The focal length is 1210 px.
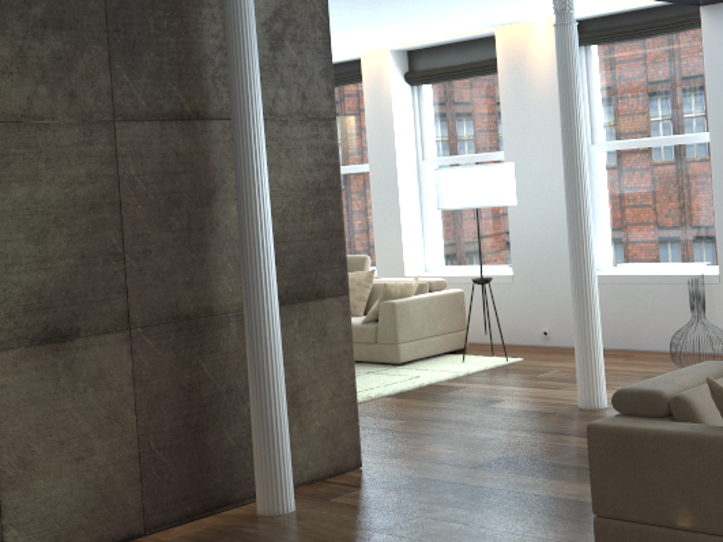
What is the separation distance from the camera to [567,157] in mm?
8167

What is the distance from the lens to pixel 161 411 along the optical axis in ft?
19.5

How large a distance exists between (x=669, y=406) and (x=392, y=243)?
304 inches

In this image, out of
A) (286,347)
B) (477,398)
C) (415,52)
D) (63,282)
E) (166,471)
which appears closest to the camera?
(63,282)

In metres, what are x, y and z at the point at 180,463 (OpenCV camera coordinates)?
(-0.90, 0.95, 6.02)

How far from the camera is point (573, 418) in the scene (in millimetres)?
7966

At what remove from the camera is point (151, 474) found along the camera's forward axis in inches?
232

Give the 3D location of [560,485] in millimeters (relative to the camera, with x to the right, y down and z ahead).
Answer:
(1019, 1097, 6302)

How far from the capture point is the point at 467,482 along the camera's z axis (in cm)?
649

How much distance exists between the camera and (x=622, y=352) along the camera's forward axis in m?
10.7

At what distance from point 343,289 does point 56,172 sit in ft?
6.48

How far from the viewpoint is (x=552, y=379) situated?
9.56 metres

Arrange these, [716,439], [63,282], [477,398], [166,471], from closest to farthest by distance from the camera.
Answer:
[716,439] < [63,282] < [166,471] < [477,398]

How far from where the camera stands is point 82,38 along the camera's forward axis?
5597mm

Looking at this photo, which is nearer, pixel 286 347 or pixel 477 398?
pixel 286 347

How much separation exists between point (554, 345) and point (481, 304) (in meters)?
0.90

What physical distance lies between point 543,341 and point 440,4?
11.6ft

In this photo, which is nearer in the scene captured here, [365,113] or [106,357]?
[106,357]

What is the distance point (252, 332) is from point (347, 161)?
24.5 feet

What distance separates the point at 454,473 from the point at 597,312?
204cm

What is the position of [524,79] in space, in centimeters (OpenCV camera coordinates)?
(152, -178, 1120)

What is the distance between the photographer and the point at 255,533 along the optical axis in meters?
5.80

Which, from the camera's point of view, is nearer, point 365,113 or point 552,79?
point 552,79
